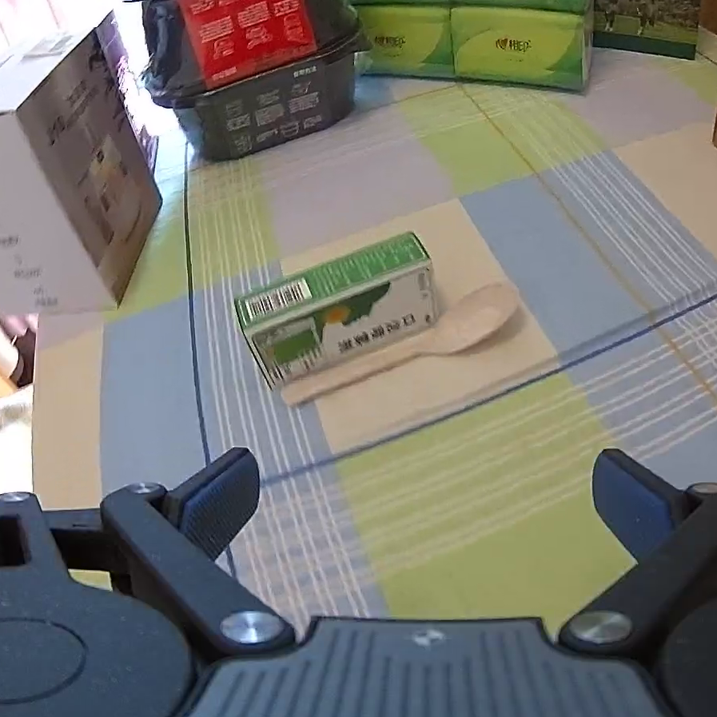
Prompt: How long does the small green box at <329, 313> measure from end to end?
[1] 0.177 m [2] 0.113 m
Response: 2

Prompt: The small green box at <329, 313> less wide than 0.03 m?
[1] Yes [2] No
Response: 2

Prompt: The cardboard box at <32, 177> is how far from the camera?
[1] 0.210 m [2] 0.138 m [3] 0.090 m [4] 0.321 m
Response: 4

